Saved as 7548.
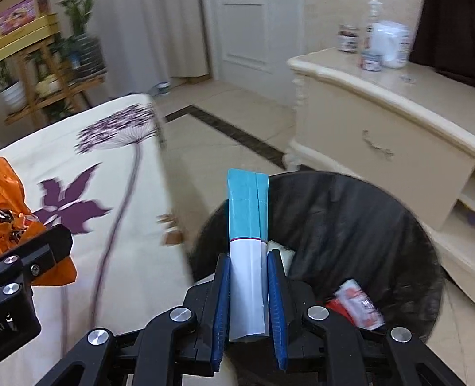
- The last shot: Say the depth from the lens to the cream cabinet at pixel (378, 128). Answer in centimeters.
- 70.0 cm
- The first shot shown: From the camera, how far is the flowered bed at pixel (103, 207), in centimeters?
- 22.7 cm
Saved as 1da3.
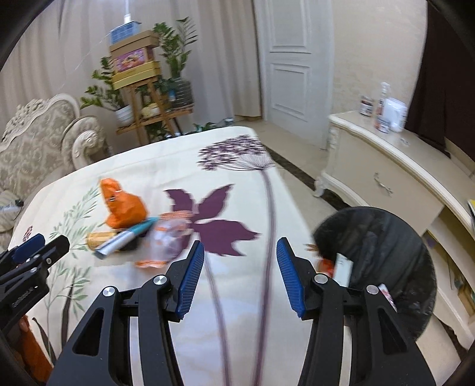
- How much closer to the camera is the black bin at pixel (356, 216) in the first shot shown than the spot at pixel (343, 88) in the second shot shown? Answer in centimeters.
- 69.1 cm
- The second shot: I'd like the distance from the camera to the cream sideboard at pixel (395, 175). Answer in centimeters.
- 53.5 cm
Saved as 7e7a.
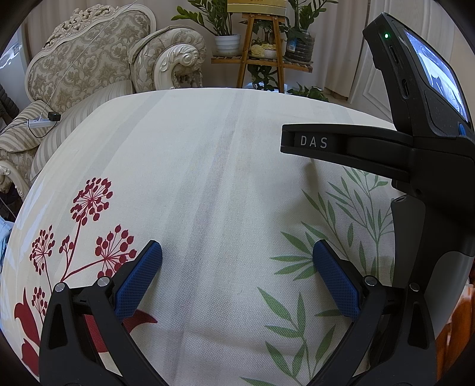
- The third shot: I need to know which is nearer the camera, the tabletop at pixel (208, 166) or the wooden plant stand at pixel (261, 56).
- The tabletop
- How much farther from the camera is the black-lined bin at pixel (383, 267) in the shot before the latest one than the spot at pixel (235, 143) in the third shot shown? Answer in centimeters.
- 7.5 cm
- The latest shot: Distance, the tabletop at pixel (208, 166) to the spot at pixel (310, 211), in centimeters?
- 9.0 cm
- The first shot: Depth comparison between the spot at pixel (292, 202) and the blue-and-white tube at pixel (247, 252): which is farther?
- The spot at pixel (292, 202)
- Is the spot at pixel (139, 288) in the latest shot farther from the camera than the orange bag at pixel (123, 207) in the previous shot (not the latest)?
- No
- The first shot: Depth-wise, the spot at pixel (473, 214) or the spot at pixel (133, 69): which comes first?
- The spot at pixel (473, 214)
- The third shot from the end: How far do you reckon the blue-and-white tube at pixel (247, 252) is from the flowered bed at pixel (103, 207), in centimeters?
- 16.7 cm
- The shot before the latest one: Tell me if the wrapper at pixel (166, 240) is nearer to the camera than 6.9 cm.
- No
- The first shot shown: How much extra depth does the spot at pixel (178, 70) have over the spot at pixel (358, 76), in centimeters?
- 130.6 cm
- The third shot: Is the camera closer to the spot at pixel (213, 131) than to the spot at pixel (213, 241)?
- No
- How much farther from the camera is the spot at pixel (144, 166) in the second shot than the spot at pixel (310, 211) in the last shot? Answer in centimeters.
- 17.6 cm
